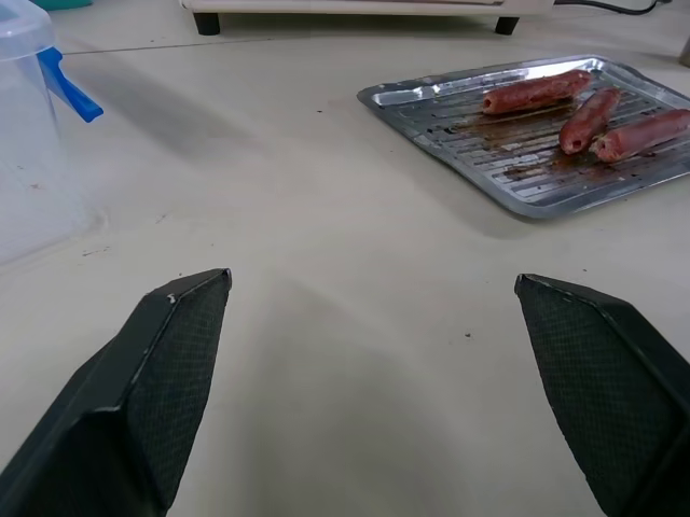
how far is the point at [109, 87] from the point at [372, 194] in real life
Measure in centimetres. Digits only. 17.8
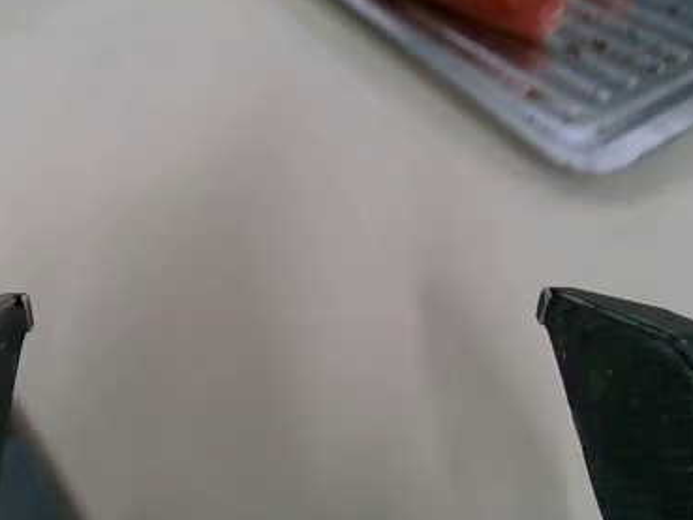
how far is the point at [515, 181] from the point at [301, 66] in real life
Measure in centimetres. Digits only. 6.7
